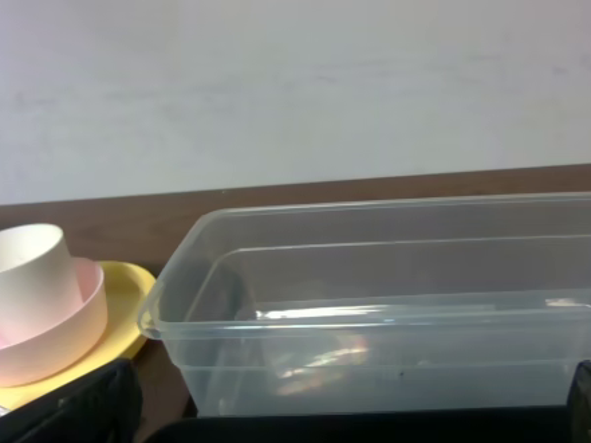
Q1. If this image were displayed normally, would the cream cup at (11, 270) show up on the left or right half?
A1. left

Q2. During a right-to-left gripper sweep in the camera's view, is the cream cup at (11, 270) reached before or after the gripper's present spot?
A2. after

